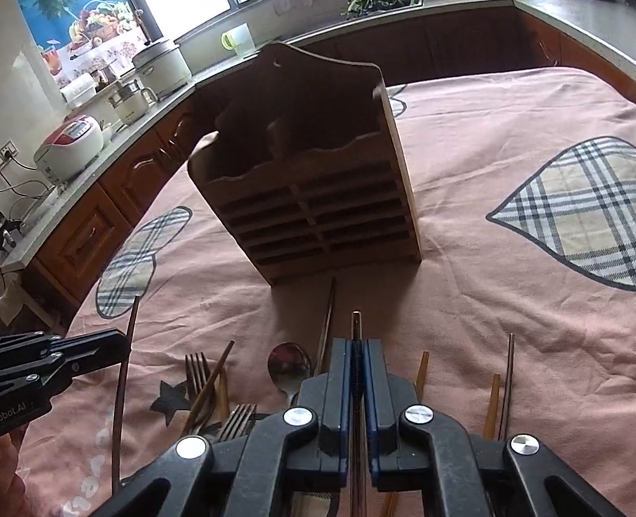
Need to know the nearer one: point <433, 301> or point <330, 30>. point <433, 301>
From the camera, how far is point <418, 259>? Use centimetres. about 27.3 cm
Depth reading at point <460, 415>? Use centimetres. about 17.4 cm
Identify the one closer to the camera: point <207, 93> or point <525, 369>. point <525, 369>
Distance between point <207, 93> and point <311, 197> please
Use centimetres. about 153.7 cm
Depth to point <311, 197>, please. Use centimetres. about 24.4 cm
